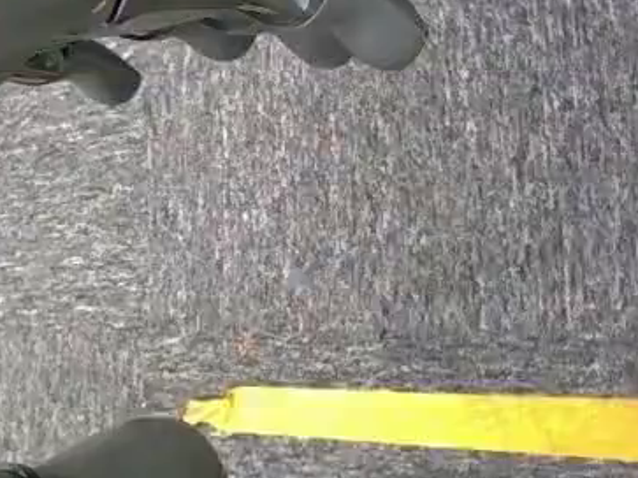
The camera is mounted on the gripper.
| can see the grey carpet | Yes |
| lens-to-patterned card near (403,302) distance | Not in the image |
